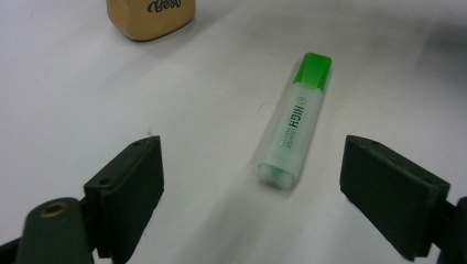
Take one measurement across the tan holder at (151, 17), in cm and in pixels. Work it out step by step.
Physical span ≈ 7.4 cm
Edges: (110, 20), (191, 20)
Span in pixels = 191 − 110 = 81 px
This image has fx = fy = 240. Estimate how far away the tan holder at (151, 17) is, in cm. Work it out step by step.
Depth = focal length × physical span ÷ span in pixels = 240 × 7.4 ÷ 81 = 21.9 cm
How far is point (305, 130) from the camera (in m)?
0.157
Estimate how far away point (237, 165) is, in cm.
15.7
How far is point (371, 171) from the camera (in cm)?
8.0
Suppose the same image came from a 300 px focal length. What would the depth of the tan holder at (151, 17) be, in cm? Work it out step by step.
Depth = focal length × physical span ÷ span in pixels = 300 × 7.4 ÷ 81 = 27.4 cm
